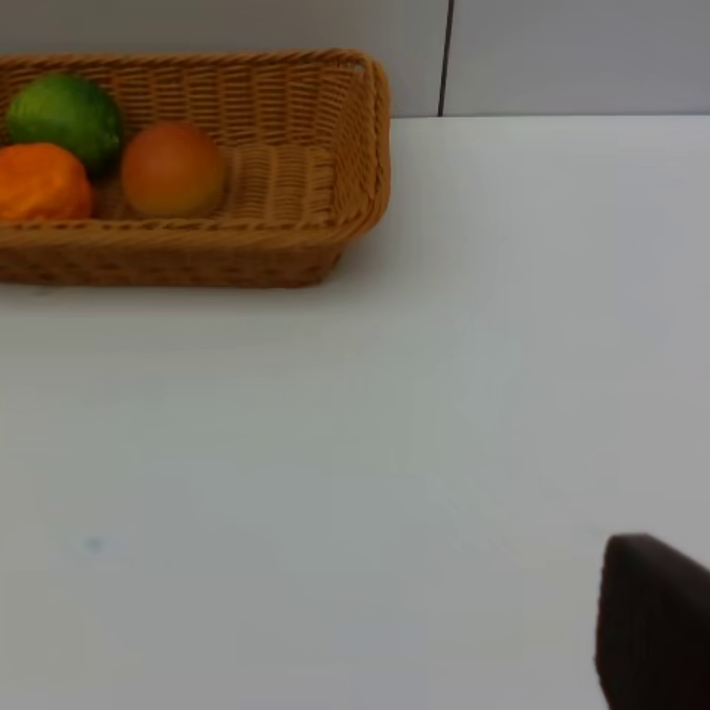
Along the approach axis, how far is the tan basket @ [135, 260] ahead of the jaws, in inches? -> 16.3in more.
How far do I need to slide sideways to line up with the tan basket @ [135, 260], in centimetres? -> Probably 6.2cm left.
